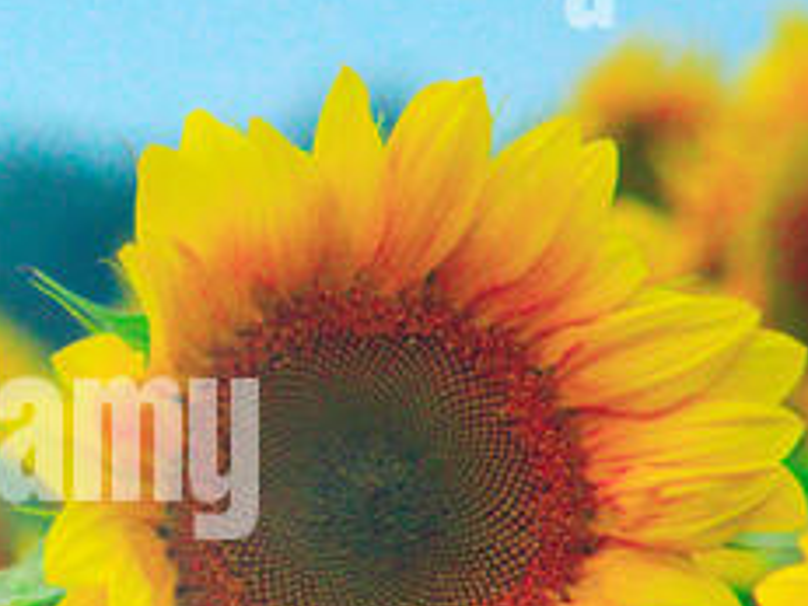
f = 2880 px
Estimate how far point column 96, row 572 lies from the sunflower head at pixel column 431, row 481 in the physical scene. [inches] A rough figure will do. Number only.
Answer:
4
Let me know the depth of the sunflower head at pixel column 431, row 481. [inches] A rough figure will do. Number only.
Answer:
28
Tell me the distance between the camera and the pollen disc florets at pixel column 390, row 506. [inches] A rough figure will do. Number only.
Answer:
28
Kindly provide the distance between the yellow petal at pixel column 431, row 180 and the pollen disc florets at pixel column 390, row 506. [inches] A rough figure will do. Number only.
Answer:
3
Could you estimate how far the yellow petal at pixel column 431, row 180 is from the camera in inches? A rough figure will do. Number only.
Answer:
26
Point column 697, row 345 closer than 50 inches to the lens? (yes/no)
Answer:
Yes
